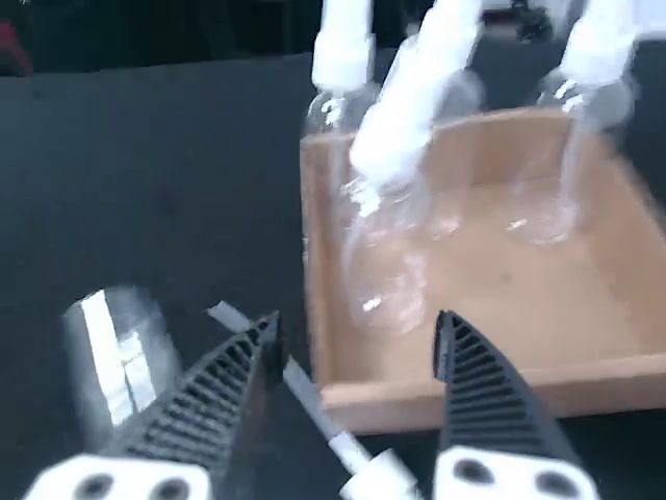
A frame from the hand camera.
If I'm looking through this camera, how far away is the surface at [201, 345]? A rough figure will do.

The distance from the camera to the surface at [201, 345] is 24 cm.

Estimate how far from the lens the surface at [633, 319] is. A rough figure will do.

The camera is separated from the surface at [633, 319] by 21 cm.

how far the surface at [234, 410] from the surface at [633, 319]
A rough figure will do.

The 3D distance between the surface at [234, 410] and the surface at [633, 319] comes to 20 cm.

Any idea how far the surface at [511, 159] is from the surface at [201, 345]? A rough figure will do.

The surface at [511, 159] and the surface at [201, 345] are 19 cm apart.

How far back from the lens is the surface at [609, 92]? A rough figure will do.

The depth at the surface at [609, 92] is 19 cm.

